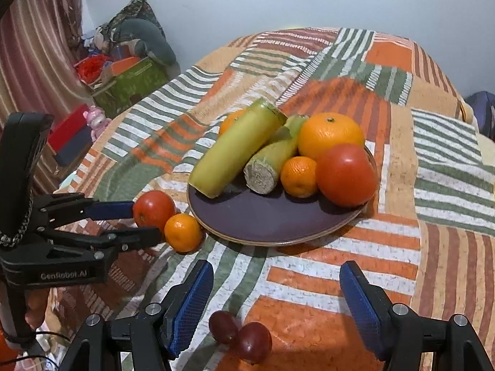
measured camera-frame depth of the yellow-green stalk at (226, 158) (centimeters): 19.6
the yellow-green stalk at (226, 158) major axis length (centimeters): 10.4
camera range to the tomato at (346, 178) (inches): 6.0
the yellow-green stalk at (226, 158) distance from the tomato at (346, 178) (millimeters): 107
